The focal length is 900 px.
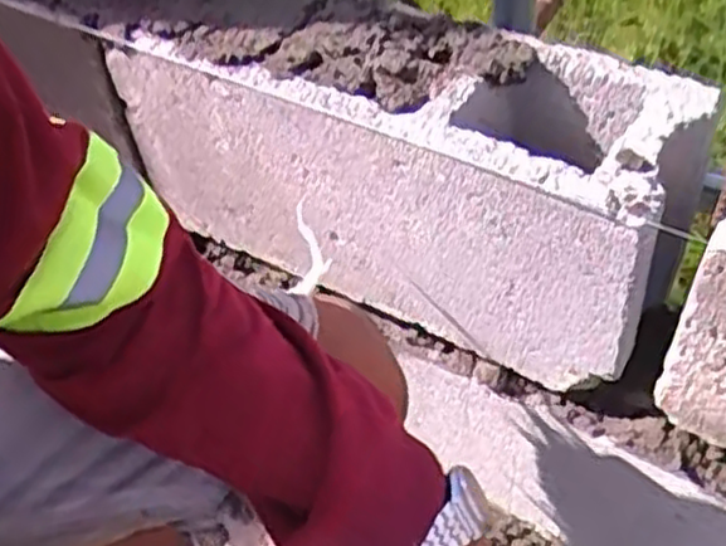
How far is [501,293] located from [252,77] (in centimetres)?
21.2

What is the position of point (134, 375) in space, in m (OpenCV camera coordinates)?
(-0.106, 0.048, 0.422)

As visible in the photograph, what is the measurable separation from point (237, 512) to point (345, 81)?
0.271 meters

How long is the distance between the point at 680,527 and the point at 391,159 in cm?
36.4

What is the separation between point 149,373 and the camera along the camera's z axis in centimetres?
41.8

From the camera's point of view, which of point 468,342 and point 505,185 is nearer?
point 505,185

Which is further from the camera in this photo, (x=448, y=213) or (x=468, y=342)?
(x=468, y=342)

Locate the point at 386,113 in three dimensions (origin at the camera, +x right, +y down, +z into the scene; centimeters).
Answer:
(1.4, -9.5, 54.0)

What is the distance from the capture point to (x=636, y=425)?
2.053 feet

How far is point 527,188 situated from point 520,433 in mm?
265

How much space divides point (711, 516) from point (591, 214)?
0.280m

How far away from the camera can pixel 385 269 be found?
638 mm

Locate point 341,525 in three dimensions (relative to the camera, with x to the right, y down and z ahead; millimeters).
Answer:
(-10, 120, 426)

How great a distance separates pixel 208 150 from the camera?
2.180 feet

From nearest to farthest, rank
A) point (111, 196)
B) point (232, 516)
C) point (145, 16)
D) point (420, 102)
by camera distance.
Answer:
point (111, 196) → point (232, 516) → point (420, 102) → point (145, 16)

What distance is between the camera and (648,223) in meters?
0.476

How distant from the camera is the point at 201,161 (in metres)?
0.680

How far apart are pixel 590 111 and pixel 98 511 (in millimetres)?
375

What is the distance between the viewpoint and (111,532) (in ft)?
1.595

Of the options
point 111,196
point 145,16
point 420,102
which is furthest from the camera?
point 145,16

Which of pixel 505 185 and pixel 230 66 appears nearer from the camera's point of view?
pixel 505 185

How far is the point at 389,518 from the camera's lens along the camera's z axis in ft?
1.370

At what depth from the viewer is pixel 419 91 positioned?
55.7 cm
